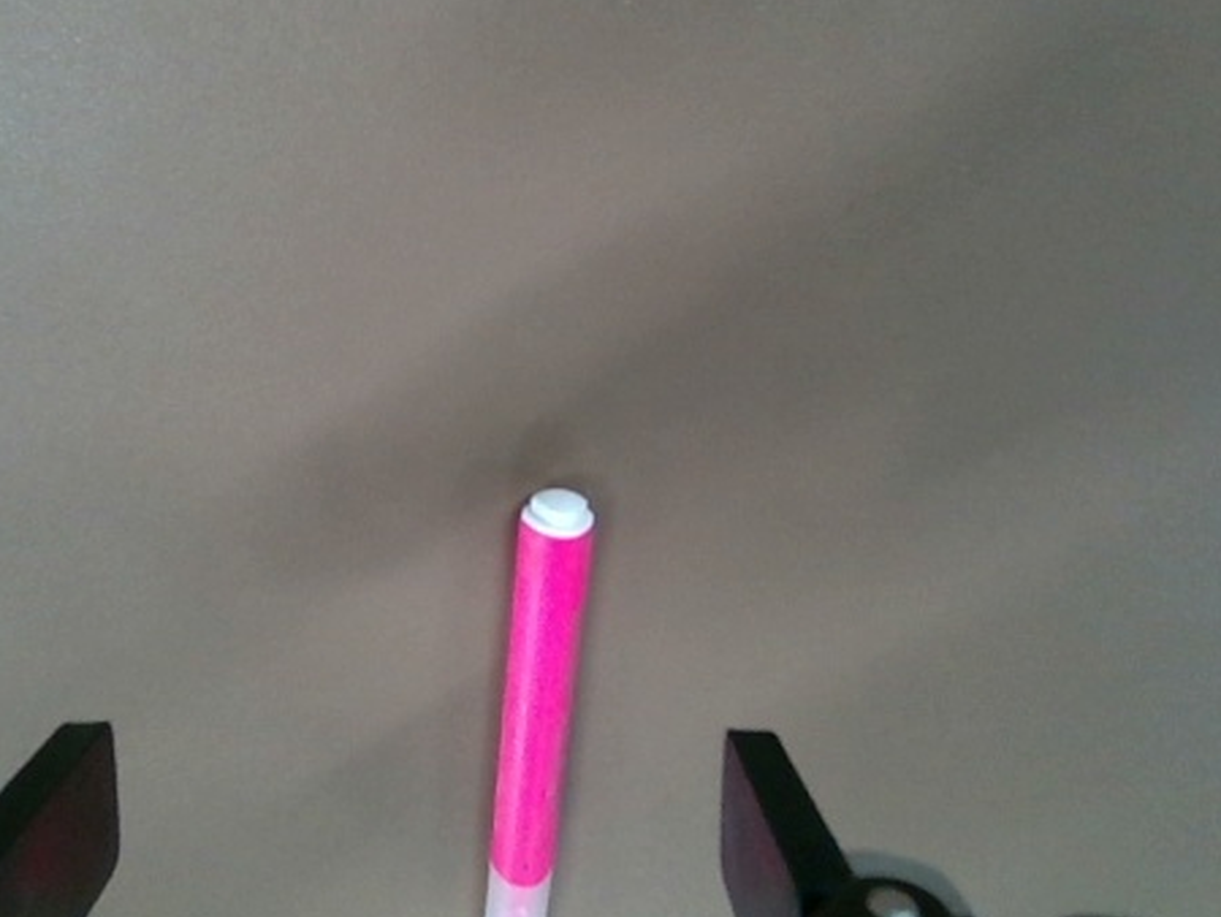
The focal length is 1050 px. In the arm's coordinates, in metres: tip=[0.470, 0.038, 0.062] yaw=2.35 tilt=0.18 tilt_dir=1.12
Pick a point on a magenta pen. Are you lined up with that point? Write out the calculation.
Magenta pen: pixel (552, 565)
Going straight down, the gripper lands at: (428, 551)
Error right in the picture ≈ 0.027 m
Error up in the picture ≈ 0.000 m
Picture right, in the arm's axes = (cos(yaw), sin(yaw)) = (cos(2.35), sin(2.35)) = (-0.703, 0.711)
Picture up, in the arm's axes = (-sin(yaw), cos(yaw)) = (-0.711, -0.703)
Move = error right × picture right + error up × picture up = 0.027 × (-0.703, 0.711) + 0.000 × (-0.711, -0.703) = (-0.019, 0.019) m
Target = tip + move = (0.470, 0.038) + (-0.019, 0.019) = (0.451, 0.057) m
Length of the move = √((-0.019)² + 0.019²) = 0.027 m
Lined up (within 0.02 m)? 0.027 ≥ 0.02, so no
